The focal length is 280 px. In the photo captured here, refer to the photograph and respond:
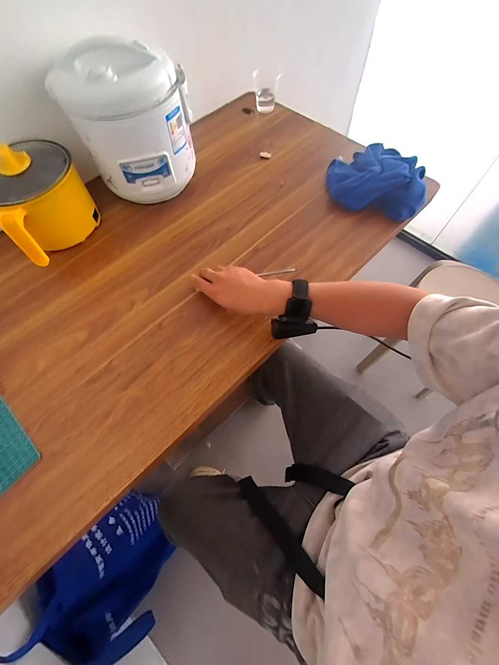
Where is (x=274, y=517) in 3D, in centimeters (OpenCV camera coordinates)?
(4.6, 34.0, 51.2)

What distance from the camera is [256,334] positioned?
0.47m

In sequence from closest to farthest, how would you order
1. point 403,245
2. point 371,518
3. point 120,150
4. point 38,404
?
point 371,518
point 38,404
point 120,150
point 403,245

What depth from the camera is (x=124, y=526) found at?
782 mm

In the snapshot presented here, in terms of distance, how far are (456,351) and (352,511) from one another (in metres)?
0.25

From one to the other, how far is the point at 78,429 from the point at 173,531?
299mm

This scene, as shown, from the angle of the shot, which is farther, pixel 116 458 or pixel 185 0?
pixel 185 0

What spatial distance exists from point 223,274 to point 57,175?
0.39m

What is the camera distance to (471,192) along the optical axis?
3.638 feet

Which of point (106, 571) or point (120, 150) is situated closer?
point (120, 150)

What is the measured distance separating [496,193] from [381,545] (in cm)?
144.8

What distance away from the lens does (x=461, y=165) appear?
974mm

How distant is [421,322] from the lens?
13.70 inches

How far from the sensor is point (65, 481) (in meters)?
0.39

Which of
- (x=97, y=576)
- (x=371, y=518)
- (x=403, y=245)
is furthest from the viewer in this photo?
(x=403, y=245)

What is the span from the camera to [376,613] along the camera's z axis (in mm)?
237

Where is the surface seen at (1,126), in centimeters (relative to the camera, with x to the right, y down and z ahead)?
(-46.7, -38.8, 52.7)

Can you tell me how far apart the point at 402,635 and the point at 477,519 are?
0.10m

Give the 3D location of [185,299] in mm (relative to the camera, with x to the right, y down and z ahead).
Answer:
(-117, -59, 509)

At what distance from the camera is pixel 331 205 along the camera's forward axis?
1.963 feet

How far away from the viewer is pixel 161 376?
1.471 ft

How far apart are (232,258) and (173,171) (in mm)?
221
